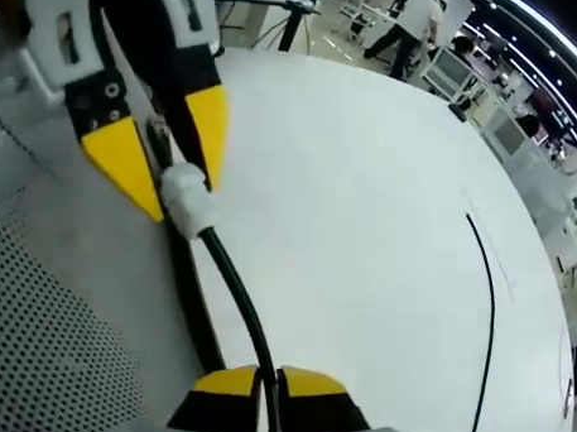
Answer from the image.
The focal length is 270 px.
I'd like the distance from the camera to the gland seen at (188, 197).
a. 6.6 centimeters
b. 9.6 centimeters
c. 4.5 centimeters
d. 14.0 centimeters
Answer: b.
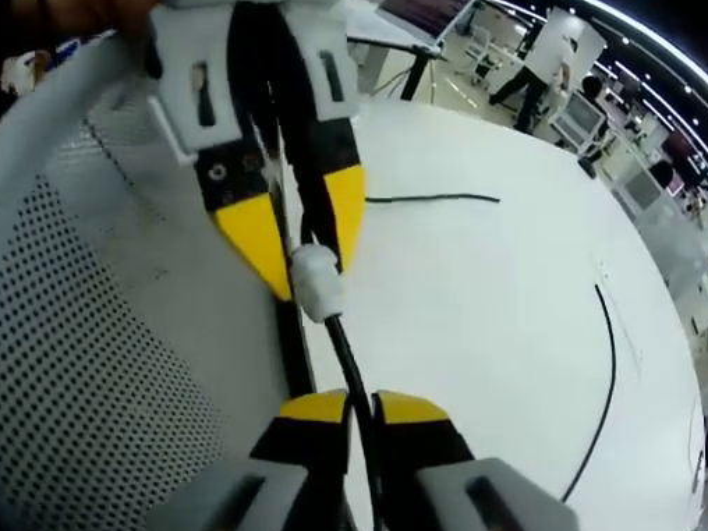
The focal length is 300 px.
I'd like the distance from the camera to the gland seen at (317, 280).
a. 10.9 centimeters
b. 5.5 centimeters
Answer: a.
